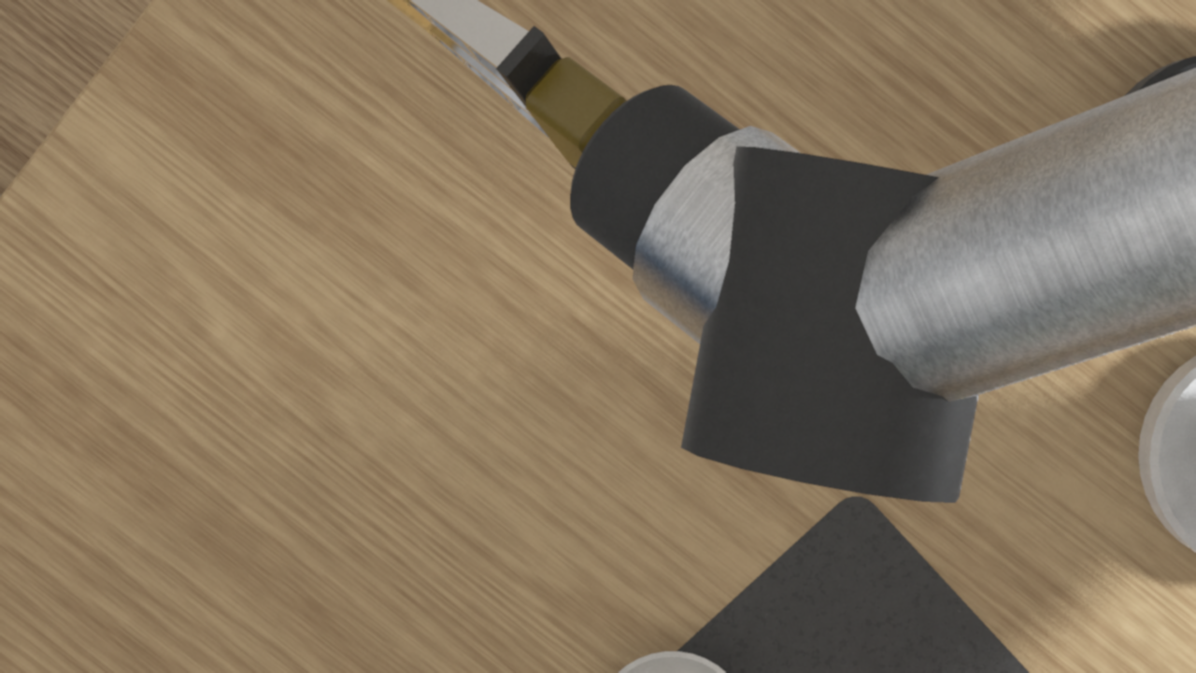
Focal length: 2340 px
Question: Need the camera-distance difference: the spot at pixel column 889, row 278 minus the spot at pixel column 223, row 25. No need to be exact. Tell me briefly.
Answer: About -53 centimeters.

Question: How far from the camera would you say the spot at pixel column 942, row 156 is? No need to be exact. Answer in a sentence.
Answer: I'd estimate 130 centimeters.

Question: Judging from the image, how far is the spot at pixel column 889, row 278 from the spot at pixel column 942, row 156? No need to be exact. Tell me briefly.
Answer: approx 54 centimeters

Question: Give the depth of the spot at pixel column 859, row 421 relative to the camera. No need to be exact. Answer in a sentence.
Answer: It's 78 centimeters away.

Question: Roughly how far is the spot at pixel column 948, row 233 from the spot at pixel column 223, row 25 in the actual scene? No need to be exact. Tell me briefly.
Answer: Roughly 65 centimeters in a straight line.

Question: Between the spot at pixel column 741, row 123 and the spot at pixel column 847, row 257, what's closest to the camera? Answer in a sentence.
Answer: It looks like the spot at pixel column 847, row 257 is nearer.

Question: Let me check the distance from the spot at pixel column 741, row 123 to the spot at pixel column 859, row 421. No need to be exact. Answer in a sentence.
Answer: That's roughly 54 centimeters.

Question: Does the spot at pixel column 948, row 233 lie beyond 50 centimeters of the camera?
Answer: yes

